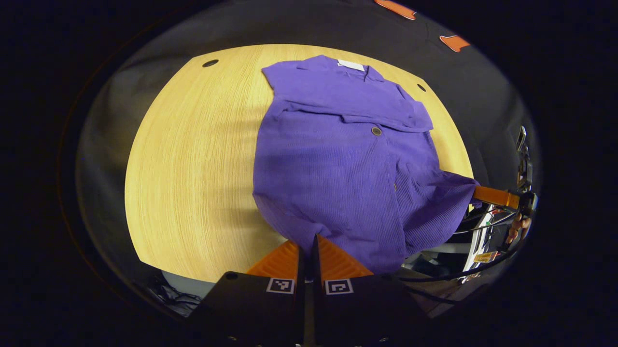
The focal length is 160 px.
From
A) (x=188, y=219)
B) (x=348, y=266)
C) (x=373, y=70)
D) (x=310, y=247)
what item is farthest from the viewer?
(x=373, y=70)

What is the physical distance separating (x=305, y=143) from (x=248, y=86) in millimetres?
234

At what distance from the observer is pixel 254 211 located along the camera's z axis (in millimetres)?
227

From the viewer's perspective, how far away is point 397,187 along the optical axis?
0.878 ft

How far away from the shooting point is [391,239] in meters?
0.217

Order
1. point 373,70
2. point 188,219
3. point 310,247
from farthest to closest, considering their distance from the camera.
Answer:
point 373,70 → point 188,219 → point 310,247

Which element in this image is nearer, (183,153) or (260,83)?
(183,153)

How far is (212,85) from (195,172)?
284mm

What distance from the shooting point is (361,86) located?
365 mm

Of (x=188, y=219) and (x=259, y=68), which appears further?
(x=259, y=68)

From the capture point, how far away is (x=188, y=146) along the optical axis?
23.8cm

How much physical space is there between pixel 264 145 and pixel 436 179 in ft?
1.284

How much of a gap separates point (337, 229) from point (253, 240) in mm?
134

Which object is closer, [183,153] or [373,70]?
[183,153]

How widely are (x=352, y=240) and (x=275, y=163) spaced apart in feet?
0.609

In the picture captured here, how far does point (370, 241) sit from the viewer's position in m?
0.219

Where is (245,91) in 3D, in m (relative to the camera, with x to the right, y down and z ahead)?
(-0.149, -0.229, 0.291)

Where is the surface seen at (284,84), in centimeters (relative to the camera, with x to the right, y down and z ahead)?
(-5.8, -25.4, 30.8)

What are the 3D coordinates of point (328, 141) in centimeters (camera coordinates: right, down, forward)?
(3.7, -7.3, 27.7)

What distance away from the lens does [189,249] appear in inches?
7.36

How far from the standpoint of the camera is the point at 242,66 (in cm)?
31.2

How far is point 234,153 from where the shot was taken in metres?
0.248

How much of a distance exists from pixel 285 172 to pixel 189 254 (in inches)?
10.07
